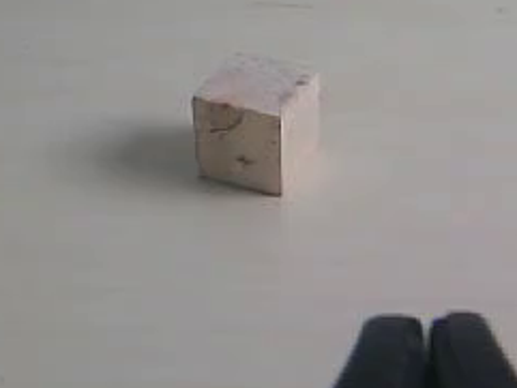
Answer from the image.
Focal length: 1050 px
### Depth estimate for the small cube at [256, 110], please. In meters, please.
approx. 0.417 m

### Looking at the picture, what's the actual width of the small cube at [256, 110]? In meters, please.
approx. 0.051 m

